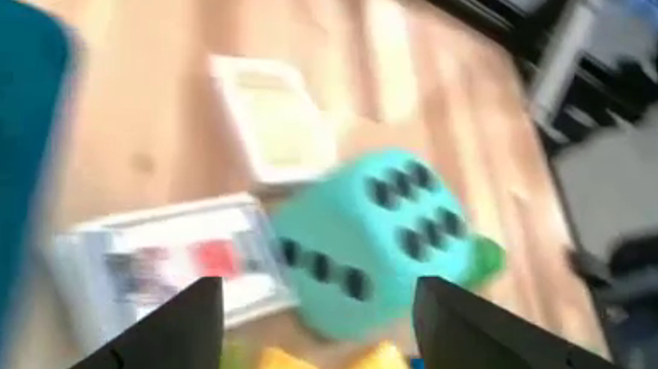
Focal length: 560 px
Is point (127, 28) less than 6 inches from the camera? No
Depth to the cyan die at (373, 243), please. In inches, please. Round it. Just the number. 10
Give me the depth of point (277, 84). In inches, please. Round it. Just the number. 15
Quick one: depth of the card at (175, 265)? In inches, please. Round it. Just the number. 10
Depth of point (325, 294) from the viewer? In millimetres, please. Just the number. 286
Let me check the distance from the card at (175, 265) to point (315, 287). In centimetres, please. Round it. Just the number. 7
